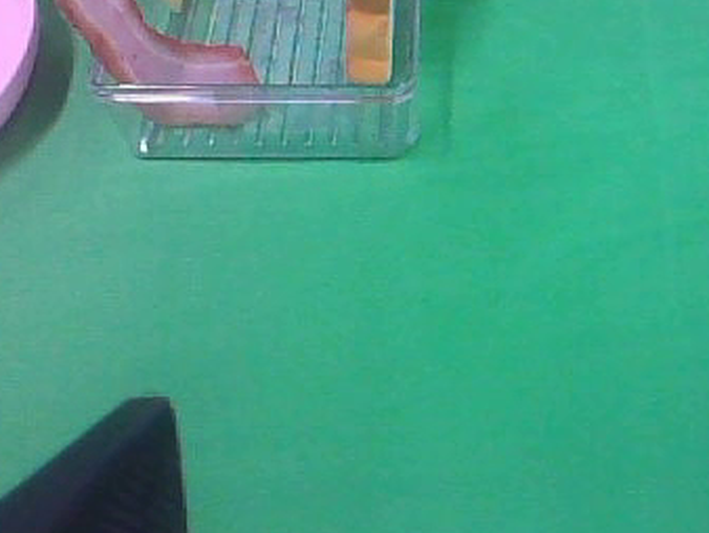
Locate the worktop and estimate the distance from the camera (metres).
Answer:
(640, 248), 0.424 metres

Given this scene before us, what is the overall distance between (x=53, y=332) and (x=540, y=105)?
22.8cm

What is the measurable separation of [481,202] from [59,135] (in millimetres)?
191

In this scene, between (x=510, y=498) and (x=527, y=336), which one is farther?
(x=527, y=336)

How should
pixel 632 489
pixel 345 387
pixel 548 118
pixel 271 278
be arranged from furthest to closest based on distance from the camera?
pixel 548 118, pixel 271 278, pixel 345 387, pixel 632 489

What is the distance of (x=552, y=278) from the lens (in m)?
0.419

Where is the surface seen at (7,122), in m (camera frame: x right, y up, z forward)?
(-0.154, 0.065, 0.489)

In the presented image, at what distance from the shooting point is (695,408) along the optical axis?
0.381 m

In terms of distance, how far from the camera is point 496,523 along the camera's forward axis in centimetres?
36.4

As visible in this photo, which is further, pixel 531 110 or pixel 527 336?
pixel 531 110

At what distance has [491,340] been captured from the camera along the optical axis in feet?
1.328

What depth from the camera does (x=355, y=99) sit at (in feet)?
1.439

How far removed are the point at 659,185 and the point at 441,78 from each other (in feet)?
0.378

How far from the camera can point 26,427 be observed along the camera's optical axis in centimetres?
40.1

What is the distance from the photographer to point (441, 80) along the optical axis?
487 millimetres

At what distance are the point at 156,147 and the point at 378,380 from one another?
0.155 meters

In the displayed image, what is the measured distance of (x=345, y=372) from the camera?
1.321 feet

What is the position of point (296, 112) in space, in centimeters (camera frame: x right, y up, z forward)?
(-2.5, 6.7, 45.7)
